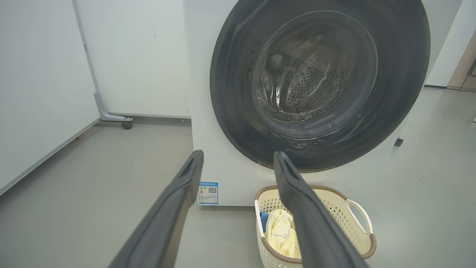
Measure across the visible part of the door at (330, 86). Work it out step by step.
Actual size ≈ 46.8 cm
Endpoints: (209, 86), (421, 86)
Apparent size = 421 - 209 = 212 px
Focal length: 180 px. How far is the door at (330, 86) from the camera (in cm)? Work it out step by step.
Distance = focal length * actual size / apparent size = 180 * 46.8 / 212 = 39.7 cm
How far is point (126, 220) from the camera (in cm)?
58.4
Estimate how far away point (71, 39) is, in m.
0.815
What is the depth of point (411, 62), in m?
0.373
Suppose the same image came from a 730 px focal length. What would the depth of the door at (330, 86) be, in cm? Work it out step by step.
Distance = focal length * actual size / apparent size = 730 * 46.8 / 212 = 161.2 cm
